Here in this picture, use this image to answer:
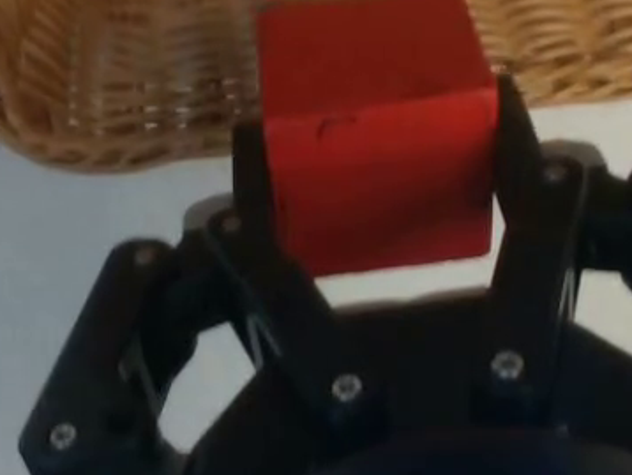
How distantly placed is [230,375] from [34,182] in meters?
0.128

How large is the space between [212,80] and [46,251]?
0.393ft

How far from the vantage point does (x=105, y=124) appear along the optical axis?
0.320m

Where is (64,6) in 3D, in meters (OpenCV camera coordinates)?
(-0.076, -0.070, 0.325)

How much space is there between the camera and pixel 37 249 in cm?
40.8

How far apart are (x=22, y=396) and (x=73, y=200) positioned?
0.350 ft

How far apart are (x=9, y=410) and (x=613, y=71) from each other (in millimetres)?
284

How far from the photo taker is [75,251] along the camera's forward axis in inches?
16.17

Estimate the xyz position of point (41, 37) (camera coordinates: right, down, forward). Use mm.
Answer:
(-81, -59, 315)

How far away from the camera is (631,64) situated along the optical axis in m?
0.329

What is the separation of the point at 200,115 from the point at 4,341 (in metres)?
0.165

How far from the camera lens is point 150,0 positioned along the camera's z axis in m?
0.338

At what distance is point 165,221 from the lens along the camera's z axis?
0.408 m

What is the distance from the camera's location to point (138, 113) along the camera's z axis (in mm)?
323

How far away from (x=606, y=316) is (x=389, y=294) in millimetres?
99

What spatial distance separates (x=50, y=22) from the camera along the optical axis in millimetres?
320

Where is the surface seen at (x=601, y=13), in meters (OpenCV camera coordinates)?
(0.086, -0.068, 0.339)

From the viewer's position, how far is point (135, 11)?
13.31 inches
